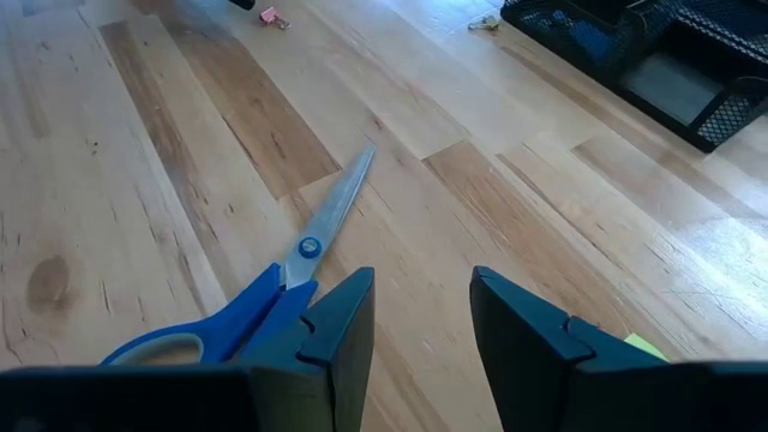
Query: Would you say the blue-handled scissors at [270, 304] is to the left of my fingertips? Return JSON.
Result: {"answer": true}
Query: With respect to the camera, is the blue-handled scissors at [270, 304] moved farther or closer when it's brought to the black organizer at [673, 52]? Return JSON.
Result: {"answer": "farther"}
Query: As the image shows it, is the black organizer at [673, 52] left or right of the blue-handled scissors at [270, 304]? Return JSON.
Result: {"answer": "right"}
Query: Which way in the image should the gripper move, vertically, to back off from the black organizer at [673, 52]? Reply with up or down. Return JSON.
Result: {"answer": "down"}
Query: As the frame is displayed, does the black organizer at [673, 52] sit down or up from the blue-handled scissors at [270, 304]? Return JSON.
Result: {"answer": "up"}
